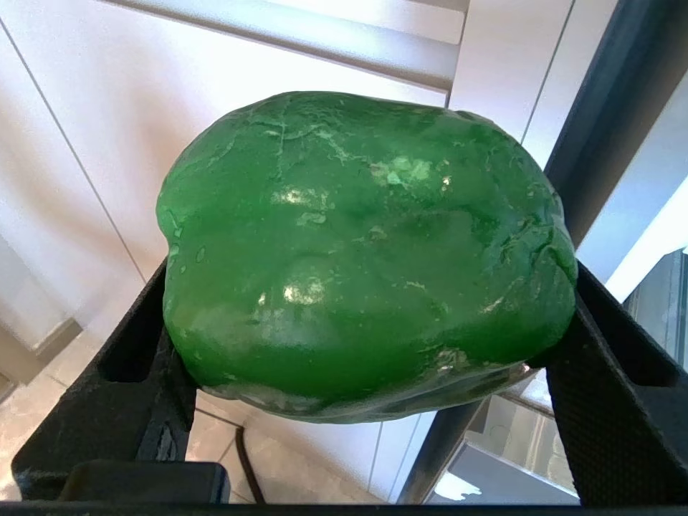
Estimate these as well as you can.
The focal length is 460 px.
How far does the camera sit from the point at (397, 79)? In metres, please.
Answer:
0.307 m from the camera.
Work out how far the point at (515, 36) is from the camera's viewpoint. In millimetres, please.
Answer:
It's about 249 mm away.
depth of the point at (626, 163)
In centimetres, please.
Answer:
Depth: 30.3 cm.
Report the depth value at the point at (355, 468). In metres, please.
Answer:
Roughly 1.061 m from the viewpoint.
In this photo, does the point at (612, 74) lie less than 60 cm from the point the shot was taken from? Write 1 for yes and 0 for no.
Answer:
1
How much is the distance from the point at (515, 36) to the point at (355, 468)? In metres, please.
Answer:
That's roughly 1.013 m.
